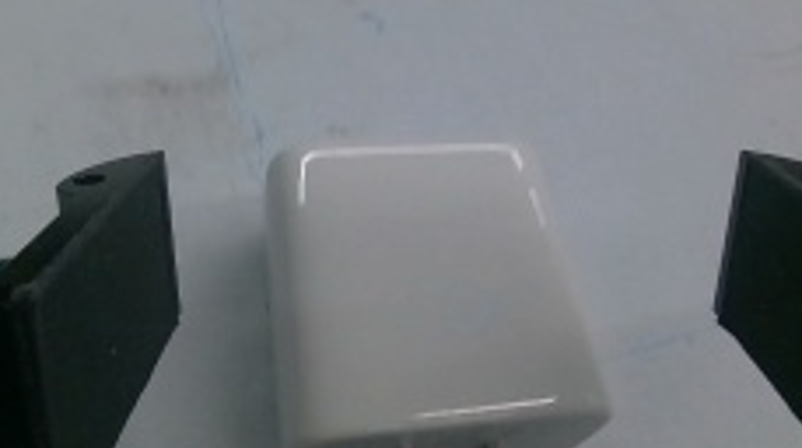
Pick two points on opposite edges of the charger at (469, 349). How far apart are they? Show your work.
Real size ≈ 4.4 cm
Opposite edges: (279, 365), (586, 340)
Apparent size = sqrt((586 - 279)^2 + (365 - 340)^2) = 308 px
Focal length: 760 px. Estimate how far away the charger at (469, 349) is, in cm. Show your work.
Depth = focal length * real size / apparent size = 760 * 4.4 / 308 = 10.9 cm
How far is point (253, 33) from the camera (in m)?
0.172
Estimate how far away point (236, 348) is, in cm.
13.1
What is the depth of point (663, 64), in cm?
18.6
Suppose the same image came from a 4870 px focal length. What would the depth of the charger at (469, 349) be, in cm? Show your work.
Depth = focal length * real size / apparent size = 4870 * 4.4 / 308 = 69.6 cm
